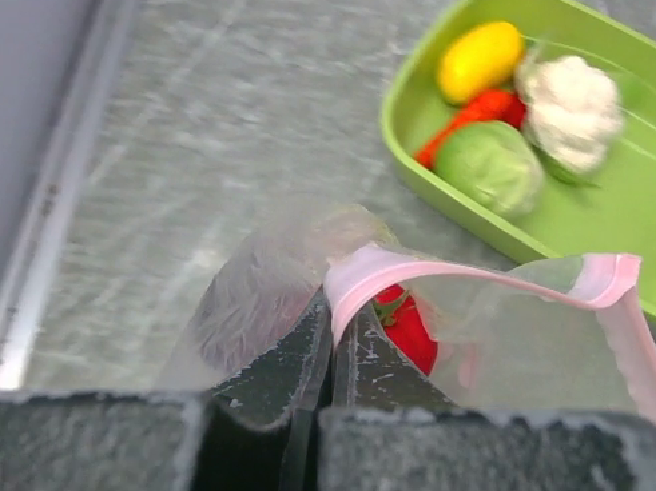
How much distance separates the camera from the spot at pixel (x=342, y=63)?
approx. 24.7 inches
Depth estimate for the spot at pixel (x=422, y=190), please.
approx. 20.7 inches
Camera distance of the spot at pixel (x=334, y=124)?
approx. 23.4 inches
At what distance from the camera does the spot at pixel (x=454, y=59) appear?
approx. 22.5 inches
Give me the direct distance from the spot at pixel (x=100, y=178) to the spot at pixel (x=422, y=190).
approx. 12.0 inches
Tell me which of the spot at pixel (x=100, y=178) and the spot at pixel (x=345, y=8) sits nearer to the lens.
the spot at pixel (x=100, y=178)
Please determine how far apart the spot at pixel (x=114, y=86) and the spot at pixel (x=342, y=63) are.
approx. 9.4 inches
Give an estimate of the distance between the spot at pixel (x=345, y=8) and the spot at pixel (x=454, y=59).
approx. 6.4 inches
